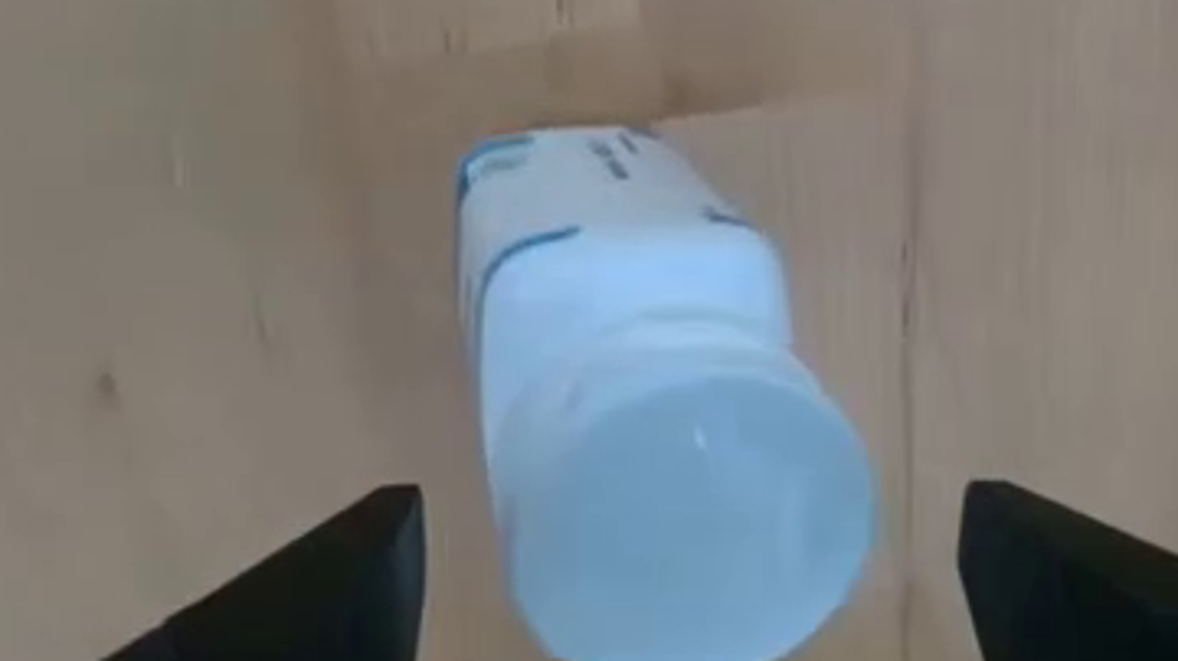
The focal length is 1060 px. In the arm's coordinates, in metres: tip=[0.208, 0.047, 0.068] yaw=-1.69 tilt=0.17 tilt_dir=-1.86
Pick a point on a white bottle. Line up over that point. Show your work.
White bottle: at (682, 476)
Going straight down, the gripper lands at: (709, 534)
Offset right in the picture ≈ -0.004 m
Offset up in the picture ≈ 0.009 m
Picture right, in the arm's axes = (cos(yaw), sin(yaw)) = (cos(-1.69), sin(-1.69)) = (-0.119, -0.993)
Picture up, in the arm's axes = (-sin(yaw), cos(yaw)) = (0.993, -0.119)
Move = offset right * picture right + offset up * picture up = -0.004 * (-0.119, -0.993) + 0.009 * (0.993, -0.119) = (0.009, 0.003) m
Target = tip + move = (0.208, 0.047) + (0.009, 0.003) = (0.217, 0.050) m
Length of the move = sqrt(0.009^2 + 0.003^2) = 0.009 m
Lined up before the move (within 0.02 m)? 0.009 < 0.02, so yes
